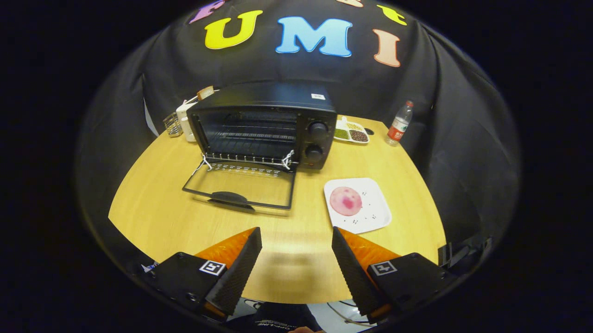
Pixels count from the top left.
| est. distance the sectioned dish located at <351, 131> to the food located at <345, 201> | 13.8 in |
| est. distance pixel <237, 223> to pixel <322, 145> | 10.1 in |
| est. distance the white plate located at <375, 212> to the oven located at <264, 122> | 17.9 in |
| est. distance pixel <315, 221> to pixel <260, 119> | 16.2 in |
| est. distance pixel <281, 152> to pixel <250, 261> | 13.0 in |
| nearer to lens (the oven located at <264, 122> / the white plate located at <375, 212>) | the white plate |
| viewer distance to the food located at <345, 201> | 12.7 in |
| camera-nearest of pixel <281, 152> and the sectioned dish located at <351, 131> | pixel <281, 152> |
